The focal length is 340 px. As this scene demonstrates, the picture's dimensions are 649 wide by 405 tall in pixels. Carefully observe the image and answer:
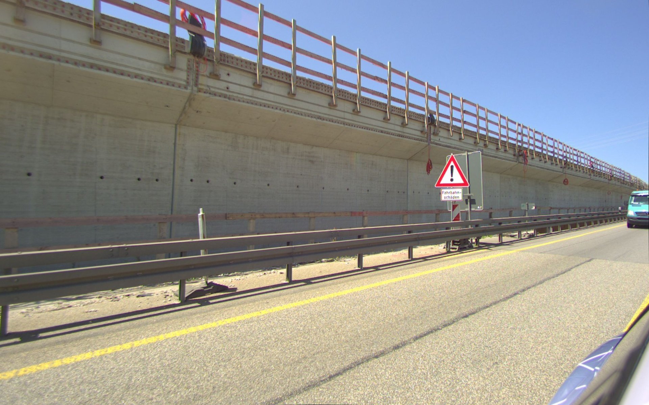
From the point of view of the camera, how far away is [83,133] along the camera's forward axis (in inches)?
285

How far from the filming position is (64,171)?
7.01 m

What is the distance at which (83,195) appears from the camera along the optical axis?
724 cm

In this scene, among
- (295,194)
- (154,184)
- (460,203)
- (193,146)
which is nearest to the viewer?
(154,184)

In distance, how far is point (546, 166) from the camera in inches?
950

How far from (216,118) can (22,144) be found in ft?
13.0

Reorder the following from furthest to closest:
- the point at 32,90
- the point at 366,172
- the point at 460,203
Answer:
the point at 366,172 → the point at 460,203 → the point at 32,90

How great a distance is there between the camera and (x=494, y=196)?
20627 millimetres

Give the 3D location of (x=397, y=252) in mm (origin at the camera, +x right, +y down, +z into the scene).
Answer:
(2290, 1540, 9955)

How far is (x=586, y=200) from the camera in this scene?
117 ft

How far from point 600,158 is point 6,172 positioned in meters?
46.0

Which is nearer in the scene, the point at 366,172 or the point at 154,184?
the point at 154,184

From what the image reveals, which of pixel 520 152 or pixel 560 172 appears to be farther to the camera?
pixel 560 172

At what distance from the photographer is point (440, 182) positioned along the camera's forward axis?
442 inches

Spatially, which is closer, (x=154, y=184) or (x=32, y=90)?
(x=32, y=90)

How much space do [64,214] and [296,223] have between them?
604 centimetres

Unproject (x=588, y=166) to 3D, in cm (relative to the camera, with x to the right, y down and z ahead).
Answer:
(2529, -289, 3162)

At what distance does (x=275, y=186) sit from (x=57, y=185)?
535 centimetres

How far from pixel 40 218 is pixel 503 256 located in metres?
11.0

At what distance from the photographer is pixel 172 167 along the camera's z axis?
840cm

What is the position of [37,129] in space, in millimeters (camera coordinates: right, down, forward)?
(-5687, -1343, 6747)

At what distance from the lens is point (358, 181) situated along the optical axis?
12.8 m

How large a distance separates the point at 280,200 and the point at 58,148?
5.58 meters
